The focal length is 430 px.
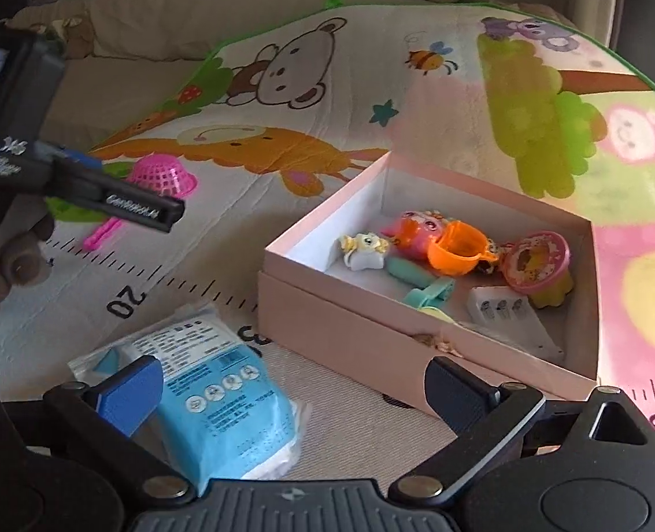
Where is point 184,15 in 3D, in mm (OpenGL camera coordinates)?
(-499, 901, -1297)

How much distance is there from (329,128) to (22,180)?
515 millimetres

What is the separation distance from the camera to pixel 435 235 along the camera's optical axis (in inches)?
13.39

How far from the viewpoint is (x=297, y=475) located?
0.21 m

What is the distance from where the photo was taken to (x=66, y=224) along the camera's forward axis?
36.5cm

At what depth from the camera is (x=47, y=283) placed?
11.66 inches

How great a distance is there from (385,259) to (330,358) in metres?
0.12

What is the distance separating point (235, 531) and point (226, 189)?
0.42m

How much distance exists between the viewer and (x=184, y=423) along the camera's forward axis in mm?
172

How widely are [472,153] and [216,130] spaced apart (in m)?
0.36

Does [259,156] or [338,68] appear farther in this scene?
[338,68]

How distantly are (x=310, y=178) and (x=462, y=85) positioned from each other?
0.842 feet

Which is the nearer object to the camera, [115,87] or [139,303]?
[139,303]

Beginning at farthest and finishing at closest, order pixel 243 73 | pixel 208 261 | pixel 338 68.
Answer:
pixel 243 73
pixel 338 68
pixel 208 261

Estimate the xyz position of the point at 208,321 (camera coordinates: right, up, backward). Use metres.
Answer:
(-0.065, -0.031, -0.230)

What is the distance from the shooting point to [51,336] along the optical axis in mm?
255

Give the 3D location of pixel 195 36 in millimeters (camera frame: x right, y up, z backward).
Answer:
(-453, 812, -1319)

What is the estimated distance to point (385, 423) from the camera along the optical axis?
0.24 m

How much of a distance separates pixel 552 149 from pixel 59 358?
53.5 cm

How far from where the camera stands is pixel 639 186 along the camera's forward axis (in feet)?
1.28

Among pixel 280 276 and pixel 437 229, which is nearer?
pixel 280 276

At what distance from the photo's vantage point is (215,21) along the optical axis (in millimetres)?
1266

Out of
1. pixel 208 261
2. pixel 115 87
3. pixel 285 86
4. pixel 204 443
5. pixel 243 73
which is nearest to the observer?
pixel 204 443
